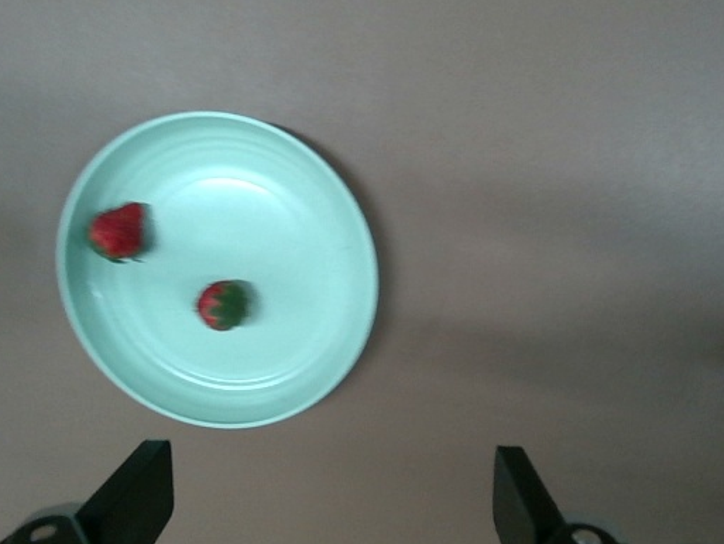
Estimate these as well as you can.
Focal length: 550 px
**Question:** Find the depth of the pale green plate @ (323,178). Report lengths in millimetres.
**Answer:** 321mm.

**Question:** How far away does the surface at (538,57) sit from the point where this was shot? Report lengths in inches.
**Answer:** 12.3in.

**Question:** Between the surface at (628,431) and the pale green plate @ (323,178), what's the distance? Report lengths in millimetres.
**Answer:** 257mm.

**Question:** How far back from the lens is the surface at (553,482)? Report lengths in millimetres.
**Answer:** 370mm.

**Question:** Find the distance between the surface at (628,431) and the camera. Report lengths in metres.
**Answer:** 0.357m.

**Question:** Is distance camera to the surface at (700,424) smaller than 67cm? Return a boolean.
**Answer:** True

